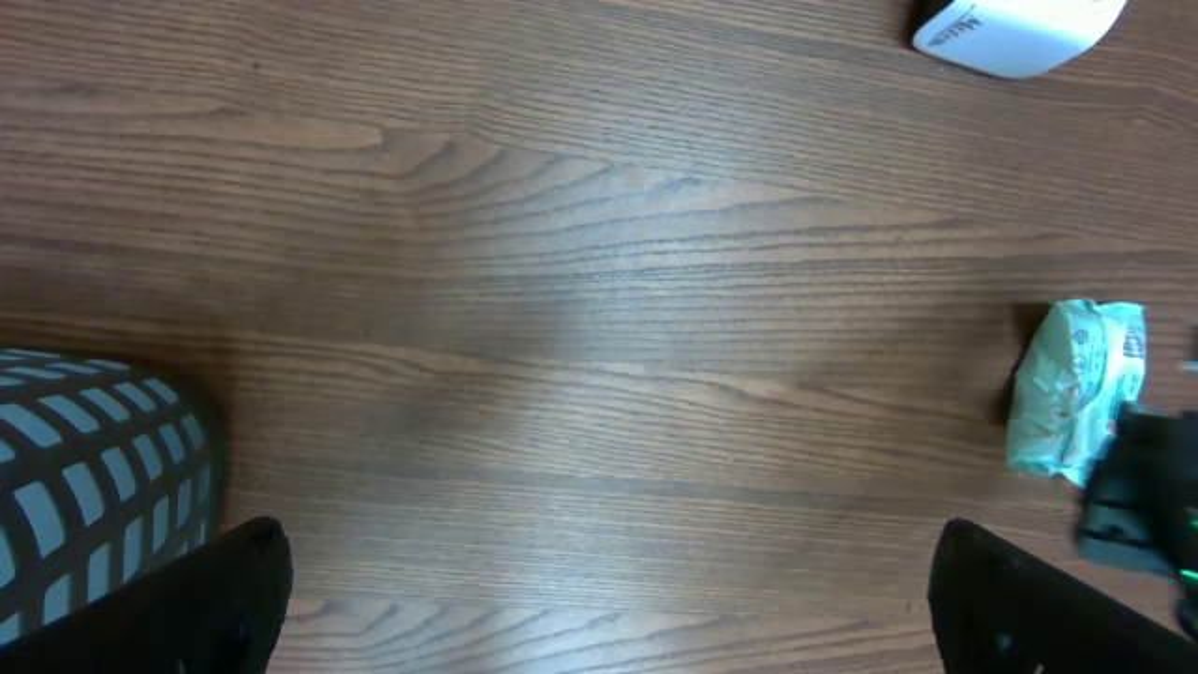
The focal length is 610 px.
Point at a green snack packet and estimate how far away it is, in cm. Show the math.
Location: (1079, 375)
Edge pixels: (1060, 472), (1096, 304)
Apparent size = √((1096 − 1060)² + (472 − 304)²) = 172 px
Physical size ≈ 10.7 cm
Depth = focal length × physical size / apparent size = 610 × 10.7 / 172 = 37.9 cm
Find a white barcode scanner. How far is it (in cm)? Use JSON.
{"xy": [1008, 38], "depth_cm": 34.2}
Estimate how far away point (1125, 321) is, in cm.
36.7
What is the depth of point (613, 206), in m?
0.36
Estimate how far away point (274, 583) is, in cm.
9.4
